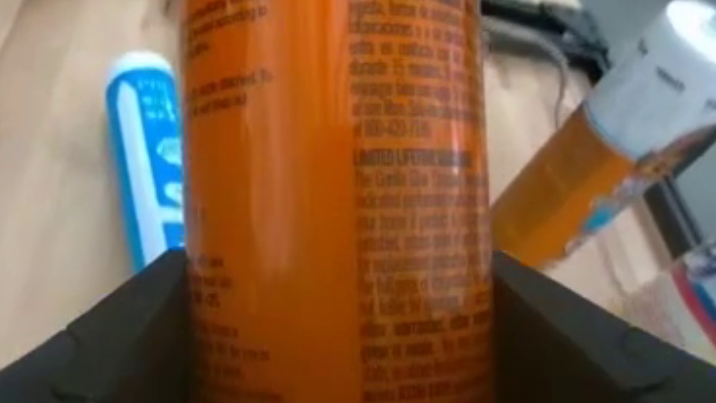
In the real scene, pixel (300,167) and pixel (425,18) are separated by 26 millimetres, point to point.
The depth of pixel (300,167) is 79 millimetres.
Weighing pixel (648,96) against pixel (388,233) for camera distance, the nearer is pixel (388,233).
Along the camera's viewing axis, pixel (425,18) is 84 millimetres out.
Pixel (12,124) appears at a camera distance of 382 millimetres.
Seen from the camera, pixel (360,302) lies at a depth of 78 millimetres.
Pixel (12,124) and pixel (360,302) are 383 millimetres apart.
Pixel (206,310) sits 85 millimetres from the camera.
